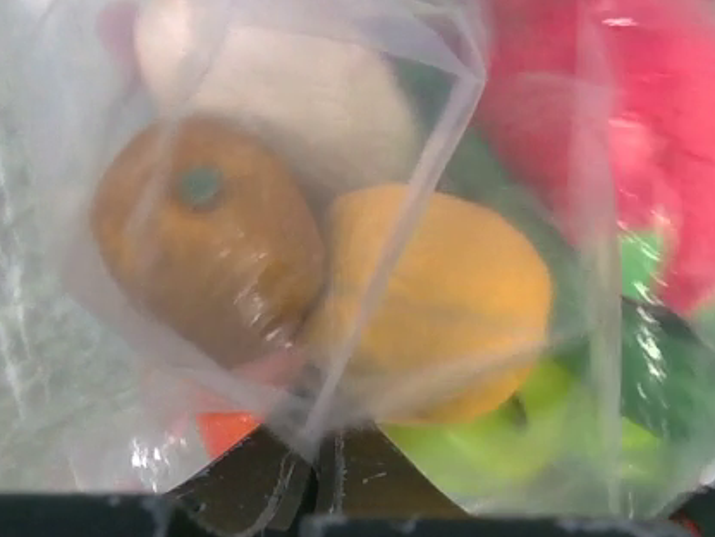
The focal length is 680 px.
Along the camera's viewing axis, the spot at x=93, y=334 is 10.2 inches out.
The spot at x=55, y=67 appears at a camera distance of 8.8 inches.
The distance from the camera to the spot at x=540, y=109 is 9.2 inches.
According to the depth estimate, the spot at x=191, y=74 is 8.9 inches from the camera.
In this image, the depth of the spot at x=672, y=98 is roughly 9.3 inches.
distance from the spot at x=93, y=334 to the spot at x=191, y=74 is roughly 4.2 inches
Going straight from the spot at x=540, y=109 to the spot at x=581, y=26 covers 1.2 inches.
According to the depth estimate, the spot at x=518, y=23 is 9.2 inches from the camera.
